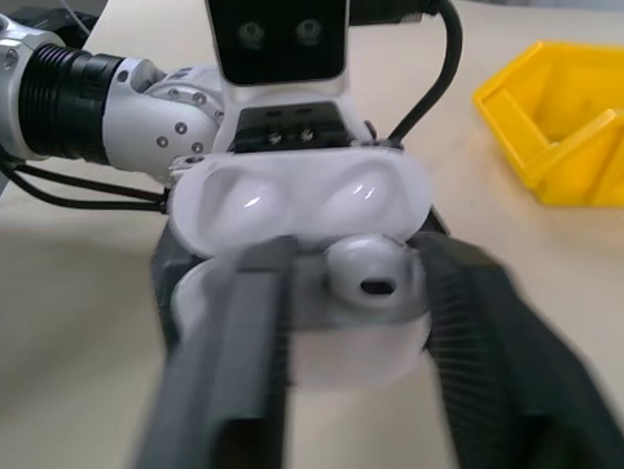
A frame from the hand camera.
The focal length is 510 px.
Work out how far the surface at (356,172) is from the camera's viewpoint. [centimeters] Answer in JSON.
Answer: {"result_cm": 11.4}
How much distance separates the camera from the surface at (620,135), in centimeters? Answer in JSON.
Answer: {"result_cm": 31.6}
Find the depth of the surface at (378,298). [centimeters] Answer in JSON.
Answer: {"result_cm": 10.5}
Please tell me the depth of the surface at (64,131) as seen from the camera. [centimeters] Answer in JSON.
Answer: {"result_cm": 26.0}
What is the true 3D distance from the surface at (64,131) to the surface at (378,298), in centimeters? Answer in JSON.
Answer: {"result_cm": 21.8}
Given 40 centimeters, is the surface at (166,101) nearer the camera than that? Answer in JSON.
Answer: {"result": true}
